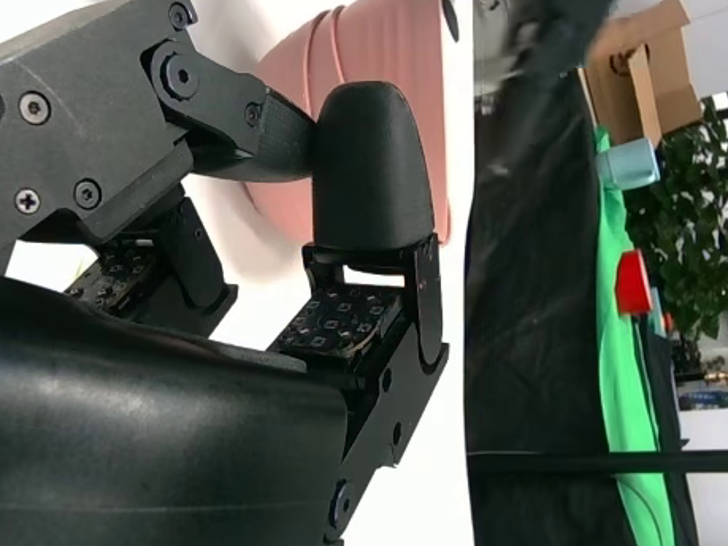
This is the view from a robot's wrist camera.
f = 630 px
distance from camera to the spot at pixel <646, 145>? Tell me briefly. Somewhere near 1.008 metres.
distance from the spot at pixel <252, 207> to the spot at pixel <649, 418>? Tell me briefly. About 0.731 metres.
Is the spot at pixel <252, 207> more remote from the camera than the spot at pixel <235, 92>? Yes
The spot at pixel <406, 313> further away than the spot at pixel <21, 72>? Yes
From the camera, how far is the spot at pixel <137, 70>? Tell me briefly. 0.081 metres, roughly.
